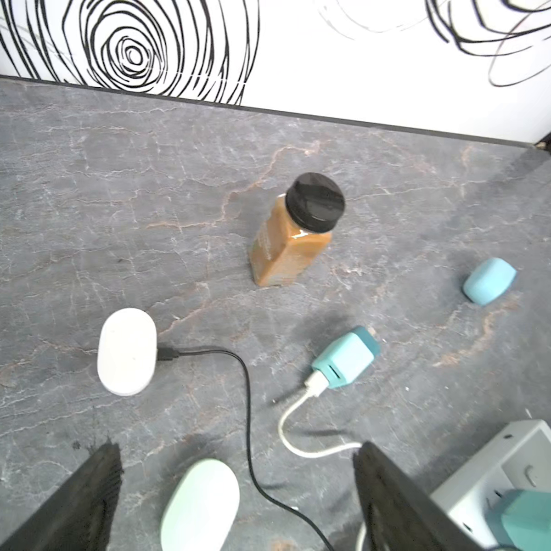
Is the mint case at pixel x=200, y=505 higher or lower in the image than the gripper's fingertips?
Lower.
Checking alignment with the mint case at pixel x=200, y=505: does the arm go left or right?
left
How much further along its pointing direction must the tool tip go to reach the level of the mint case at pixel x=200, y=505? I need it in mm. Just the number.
52
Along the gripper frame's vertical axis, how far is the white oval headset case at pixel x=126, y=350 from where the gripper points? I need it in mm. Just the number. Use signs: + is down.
57
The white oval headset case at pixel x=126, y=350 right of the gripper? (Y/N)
N.
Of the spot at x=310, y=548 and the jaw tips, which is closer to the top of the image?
The jaw tips.
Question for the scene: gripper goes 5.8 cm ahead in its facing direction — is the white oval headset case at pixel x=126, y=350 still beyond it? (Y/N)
Y.
